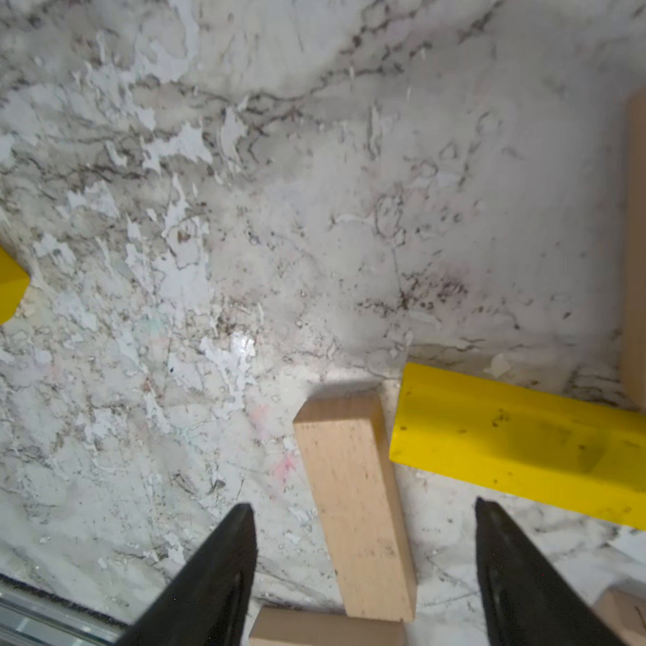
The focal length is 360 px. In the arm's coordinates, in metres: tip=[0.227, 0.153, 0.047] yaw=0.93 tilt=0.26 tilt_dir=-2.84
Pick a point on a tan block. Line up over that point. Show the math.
Tan block: pixel (357, 503)
Spot straight below the gripper: (376, 450)
Error right in the image ≈ -0.006 m
Error up in the image ≈ -0.023 m
Image right, in the arm's axes = (cos(yaw), sin(yaw)) = (cos(0.93), sin(0.93)) = (0.598, 0.802)
Image up, in the arm's axes = (-sin(yaw), cos(yaw)) = (-0.802, 0.598)
Move = error right * image right + error up * image up = -0.006 * (0.598, 0.802) + (-0.023) * (-0.802, 0.598) = (0.015, -0.019) m
Target = tip + move = (0.227, 0.153) + (0.015, -0.019) = (0.242, 0.134) m
Length of the move = sqrt(0.015^2 + (-0.019)^2) = 0.024 m
Lined up to begin with (within 0.02 m)? 0.024 >= 0.02, so no
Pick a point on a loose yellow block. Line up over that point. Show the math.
Loose yellow block: pixel (553, 453)
Spot straight below the gripper: (376, 450)
Error right in the image ≈ 0.053 m
Error up in the image ≈ 0.009 m
Image right, in the arm's axes = (cos(yaw), sin(yaw)) = (cos(0.93), sin(0.93)) = (0.598, 0.802)
Image up, in the arm's axes = (-sin(yaw), cos(yaw)) = (-0.802, 0.598)
Move = error right * image right + error up * image up = 0.053 * (0.598, 0.802) + 0.009 * (-0.802, 0.598) = (0.024, 0.048) m
Target = tip + move = (0.227, 0.153) + (0.024, 0.048) = (0.251, 0.201) m
Length of the move = sqrt(0.024^2 + 0.048^2) = 0.054 m
Lined up to begin with (within 0.02 m)? 0.054 >= 0.02, so no
